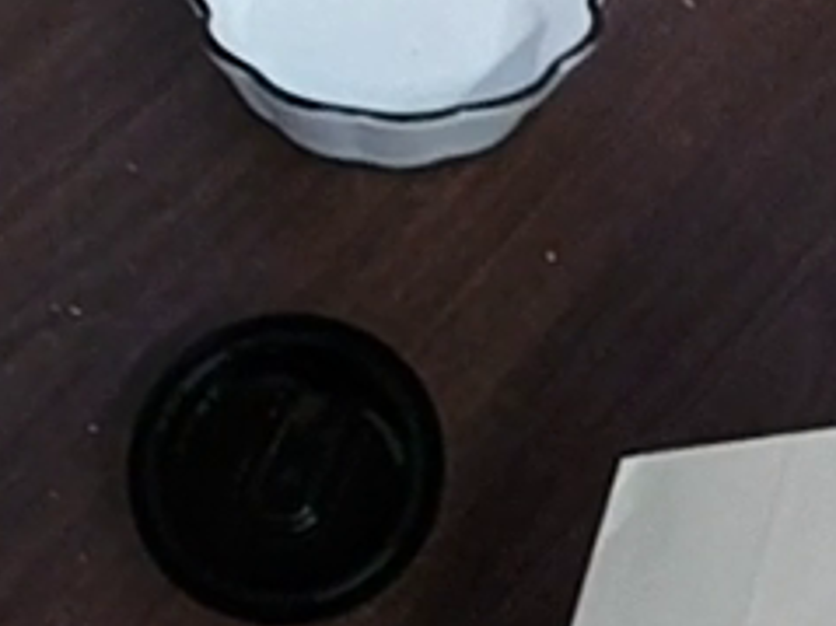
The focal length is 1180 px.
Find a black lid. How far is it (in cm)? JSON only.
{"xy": [285, 442], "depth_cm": 33.8}
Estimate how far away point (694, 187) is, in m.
0.40
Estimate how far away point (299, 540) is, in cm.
32.8
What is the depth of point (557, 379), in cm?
36.6
